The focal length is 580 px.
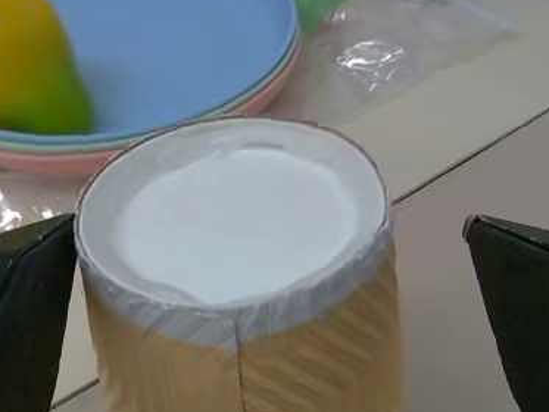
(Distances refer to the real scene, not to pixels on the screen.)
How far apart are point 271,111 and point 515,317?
0.202 meters

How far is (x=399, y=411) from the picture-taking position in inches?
4.22

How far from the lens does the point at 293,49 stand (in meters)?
0.270

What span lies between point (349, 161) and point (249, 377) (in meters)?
0.044

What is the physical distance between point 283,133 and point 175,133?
0.021m

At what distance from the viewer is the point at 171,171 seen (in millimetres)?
108

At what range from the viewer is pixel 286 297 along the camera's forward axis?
79 mm

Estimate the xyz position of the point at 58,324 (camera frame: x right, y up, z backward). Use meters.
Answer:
(-0.035, -0.019, -0.091)

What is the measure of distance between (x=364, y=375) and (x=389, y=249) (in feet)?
0.066

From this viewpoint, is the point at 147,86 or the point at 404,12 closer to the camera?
the point at 147,86

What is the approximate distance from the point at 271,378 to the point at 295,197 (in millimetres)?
32

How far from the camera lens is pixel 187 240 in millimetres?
92

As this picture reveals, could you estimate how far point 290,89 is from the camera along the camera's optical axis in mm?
295

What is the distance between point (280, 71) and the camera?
0.847ft

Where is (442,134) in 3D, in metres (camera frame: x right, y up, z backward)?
(0.075, 0.032, -0.269)

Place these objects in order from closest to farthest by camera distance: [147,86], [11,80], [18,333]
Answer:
[18,333] → [11,80] → [147,86]

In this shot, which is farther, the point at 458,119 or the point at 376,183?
the point at 458,119

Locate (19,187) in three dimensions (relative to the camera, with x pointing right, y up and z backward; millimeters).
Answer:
(-108, 8, -237)

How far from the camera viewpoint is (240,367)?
81mm

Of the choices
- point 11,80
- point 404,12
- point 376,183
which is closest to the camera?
point 376,183

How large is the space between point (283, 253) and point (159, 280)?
1.9cm

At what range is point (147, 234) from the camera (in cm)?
9.4

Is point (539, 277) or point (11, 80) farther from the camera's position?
point (11, 80)
